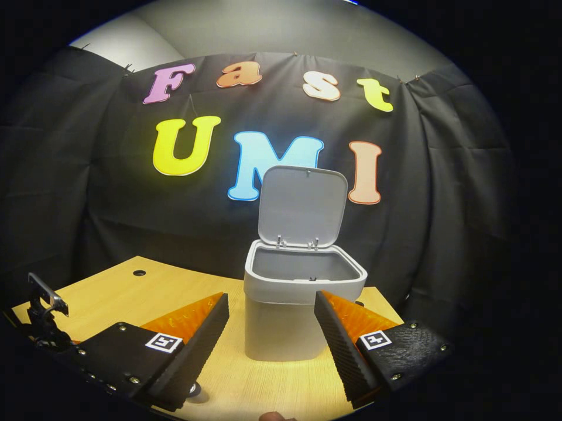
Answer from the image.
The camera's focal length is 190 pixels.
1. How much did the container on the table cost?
Can't tell from the photo.
2. Please tell me the depth of the point at <286, 172> as seen from the camera. In millimeters, please.
388 millimeters
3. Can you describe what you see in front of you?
A grey bin with its lid open stands on a wooden table between two gripper fingers, in front of a black curtain with colourful letters spelling "Fast UMI".
4. Of the point at <387, 142> and the bin at pixel <304, 292>, is the latter farther from the camera? Yes or no?
no
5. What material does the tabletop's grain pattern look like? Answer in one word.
Wood
6. Tell me if the point at <352, 158> is beyond 1000 millimeters from the camera. Yes or no?
no
